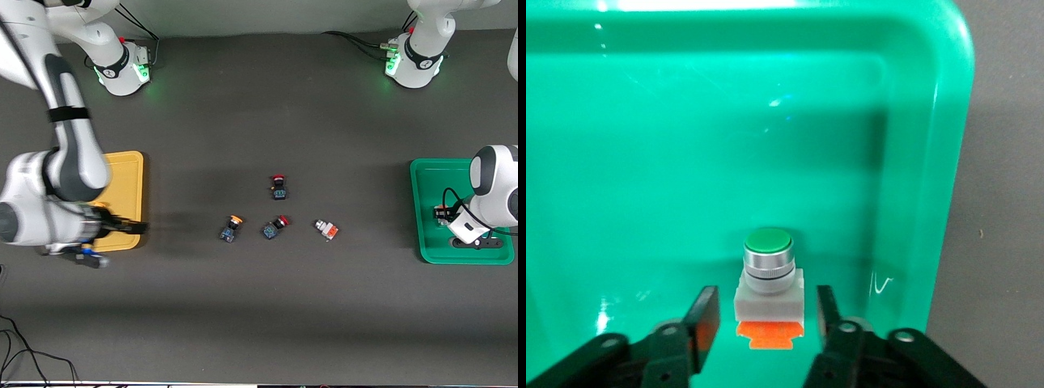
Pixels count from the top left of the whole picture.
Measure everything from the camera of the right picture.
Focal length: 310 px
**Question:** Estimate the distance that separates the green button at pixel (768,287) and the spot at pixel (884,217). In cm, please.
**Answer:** around 7.1 centimeters

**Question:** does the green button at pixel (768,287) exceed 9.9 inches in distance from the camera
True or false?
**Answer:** false

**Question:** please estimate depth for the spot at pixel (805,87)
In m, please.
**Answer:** around 0.149 meters

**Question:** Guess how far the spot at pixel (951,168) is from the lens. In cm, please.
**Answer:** around 13.1 centimeters

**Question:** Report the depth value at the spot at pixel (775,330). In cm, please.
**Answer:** around 16.7 centimeters

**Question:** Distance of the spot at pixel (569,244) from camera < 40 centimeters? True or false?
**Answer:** true

